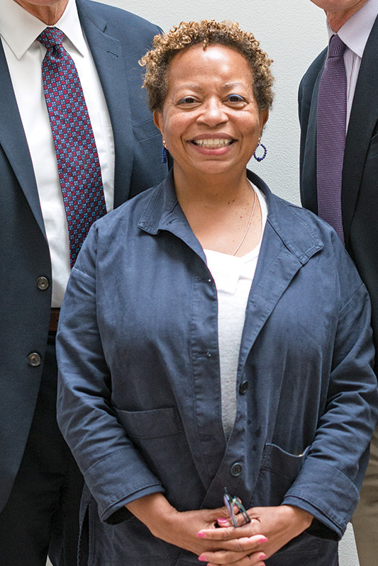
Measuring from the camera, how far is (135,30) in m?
2.29

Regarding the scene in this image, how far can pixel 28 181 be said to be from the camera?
204cm

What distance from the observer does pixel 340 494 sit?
184 cm

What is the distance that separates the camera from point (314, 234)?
198cm

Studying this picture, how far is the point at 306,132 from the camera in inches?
90.8

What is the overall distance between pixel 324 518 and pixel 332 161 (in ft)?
2.20

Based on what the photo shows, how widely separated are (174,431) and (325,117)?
0.66m

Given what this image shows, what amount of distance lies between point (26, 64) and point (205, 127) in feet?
1.39

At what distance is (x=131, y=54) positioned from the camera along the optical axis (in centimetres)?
226

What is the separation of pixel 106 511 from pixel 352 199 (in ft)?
2.32

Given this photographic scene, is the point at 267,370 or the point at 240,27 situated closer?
the point at 267,370

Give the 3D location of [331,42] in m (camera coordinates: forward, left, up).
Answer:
(2.12, -0.26, 0.44)

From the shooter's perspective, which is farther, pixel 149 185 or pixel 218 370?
pixel 149 185

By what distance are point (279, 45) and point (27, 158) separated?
714 mm

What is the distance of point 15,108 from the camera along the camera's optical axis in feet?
6.85

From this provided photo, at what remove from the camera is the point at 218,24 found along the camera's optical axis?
200 cm

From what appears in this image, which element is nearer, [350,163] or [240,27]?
[350,163]

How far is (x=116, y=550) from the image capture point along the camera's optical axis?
1.90 m

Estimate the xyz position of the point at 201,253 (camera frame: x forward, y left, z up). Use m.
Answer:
(1.92, -0.02, 0.05)

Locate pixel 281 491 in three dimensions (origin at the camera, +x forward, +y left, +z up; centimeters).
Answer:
(187, -16, -35)

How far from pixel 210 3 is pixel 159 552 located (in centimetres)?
122
